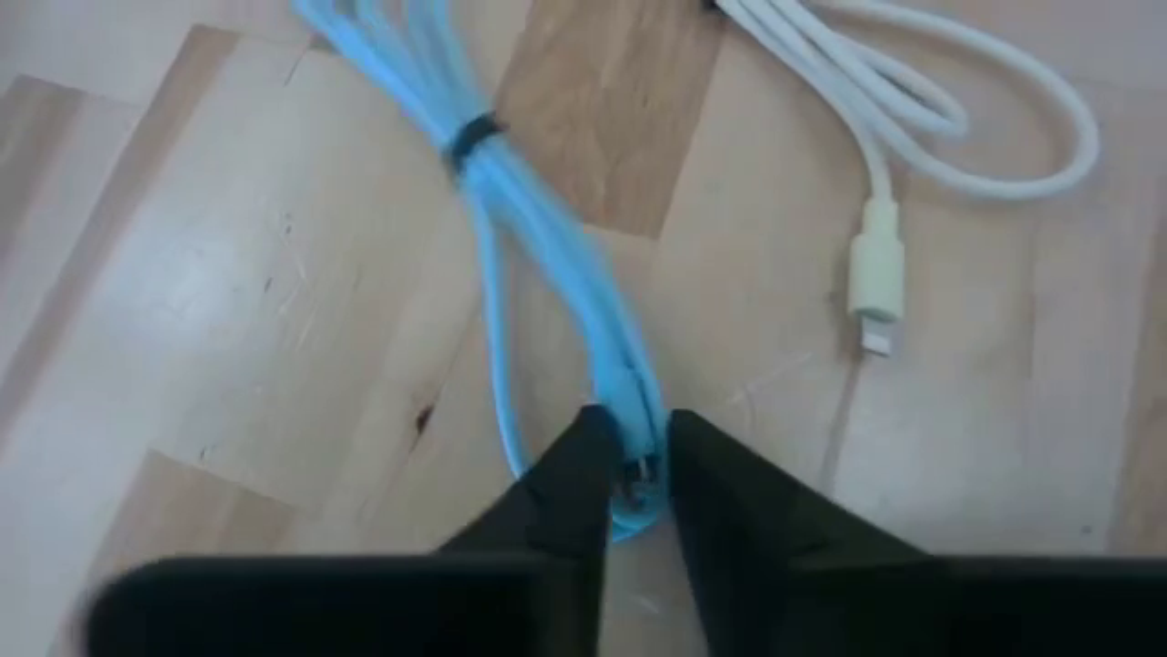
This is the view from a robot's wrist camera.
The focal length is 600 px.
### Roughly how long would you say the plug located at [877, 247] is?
It's about 2.4 cm long.

